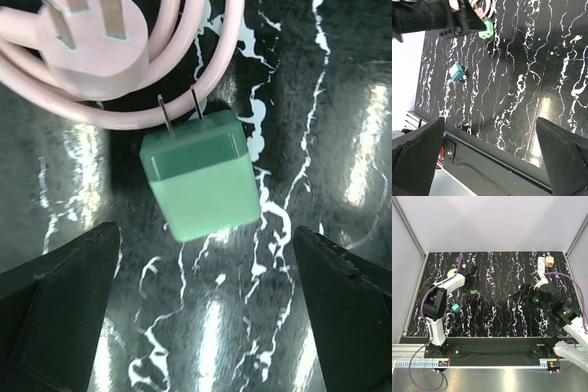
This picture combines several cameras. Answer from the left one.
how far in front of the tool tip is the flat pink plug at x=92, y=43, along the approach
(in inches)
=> 1.2
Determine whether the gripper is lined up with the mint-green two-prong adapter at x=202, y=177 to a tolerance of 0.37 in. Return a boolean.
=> false
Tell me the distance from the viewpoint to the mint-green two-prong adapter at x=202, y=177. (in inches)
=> 5.5
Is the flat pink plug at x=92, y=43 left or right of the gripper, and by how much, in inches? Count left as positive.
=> 1.5
